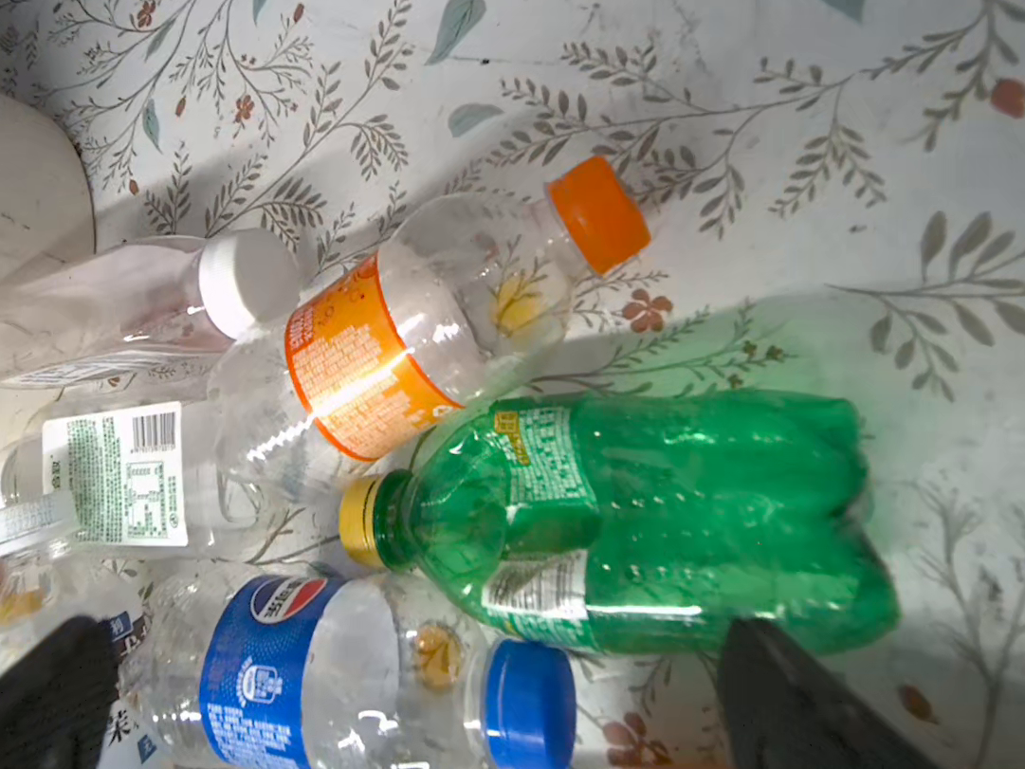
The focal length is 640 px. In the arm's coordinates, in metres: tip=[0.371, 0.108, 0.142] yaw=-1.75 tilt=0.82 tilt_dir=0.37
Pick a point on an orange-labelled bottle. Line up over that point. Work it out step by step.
Orange-labelled bottle: at (389, 352)
Where the gripper would land: (592, 556)
Gap right in the image ≈ -0.056 m
Gap up in the image ≈ 0.054 m
Image right, in the arm's axes = (cos(yaw), sin(yaw)) = (cos(-1.75), sin(-1.75)) = (-0.178, -0.984)
Image up, in the arm's axes = (-sin(yaw), cos(yaw)) = (0.984, -0.178)
Move = gap right × image right + gap up × image up = -0.056 × (-0.178, -0.984) + 0.054 × (0.984, -0.178) = (0.063, 0.045) m
Goal = tip + move = (0.371, 0.108) + (0.063, 0.045) = (0.434, 0.153) m
Distance to move = √(0.063² + 0.045²) = 0.077 m
Lined up to begin with (within 0.02 m)? 0.077 ≥ 0.02, so no
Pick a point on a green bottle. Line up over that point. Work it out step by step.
Green bottle: at (656, 510)
Where the gripper would land: (592, 556)
Gap right in the image ≈ 0.016 m
Gap up in the image ≈ 0.012 m
Image right, in the arm's axes = (cos(yaw), sin(yaw)) = (cos(-1.75), sin(-1.75)) = (-0.178, -0.984)
Image up, in the arm's axes = (-sin(yaw), cos(yaw)) = (0.984, -0.178)
Move = gap right × image right + gap up × image up = 0.016 × (-0.178, -0.984) + 0.012 × (0.984, -0.178) = (0.009, -0.018) m
Goal = tip + move = (0.371, 0.108) + (0.009, -0.018) = (0.380, 0.090) m
Distance to move = √(0.009² + (-0.018)²) = 0.02012 m
Lined up to begin with (within 0.02 m)? 0.02012 ≥ 0.02, so no
